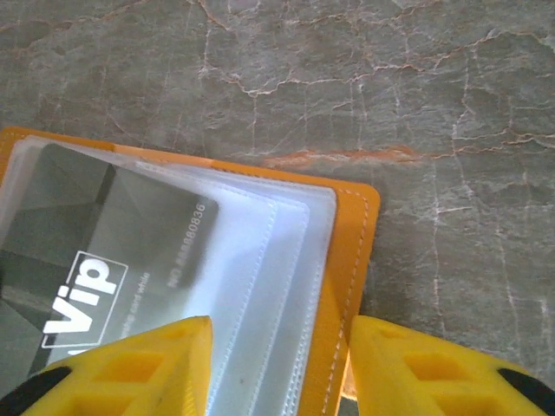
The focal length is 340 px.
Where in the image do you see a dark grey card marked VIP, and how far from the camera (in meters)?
[95,260], 0.113 meters

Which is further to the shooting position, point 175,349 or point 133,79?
point 133,79

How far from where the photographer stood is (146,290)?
0.109m

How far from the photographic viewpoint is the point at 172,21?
0.148 metres

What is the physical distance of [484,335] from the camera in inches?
3.63

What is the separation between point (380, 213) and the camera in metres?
0.107

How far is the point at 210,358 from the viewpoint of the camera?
9.0cm

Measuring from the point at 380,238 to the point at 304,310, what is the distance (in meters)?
0.032

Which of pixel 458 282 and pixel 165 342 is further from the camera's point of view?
pixel 458 282

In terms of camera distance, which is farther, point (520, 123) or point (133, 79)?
point (133, 79)

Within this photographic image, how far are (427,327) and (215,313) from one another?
63 millimetres

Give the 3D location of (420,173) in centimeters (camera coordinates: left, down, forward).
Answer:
(-4.4, -1.0, 10.6)

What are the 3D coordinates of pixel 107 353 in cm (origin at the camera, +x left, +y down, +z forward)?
(3.6, 3.1, 7.0)

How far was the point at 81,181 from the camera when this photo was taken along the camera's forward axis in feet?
0.379

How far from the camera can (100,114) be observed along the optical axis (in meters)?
0.147

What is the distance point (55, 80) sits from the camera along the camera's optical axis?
0.159 m

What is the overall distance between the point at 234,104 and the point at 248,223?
0.049m

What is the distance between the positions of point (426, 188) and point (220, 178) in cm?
6.6
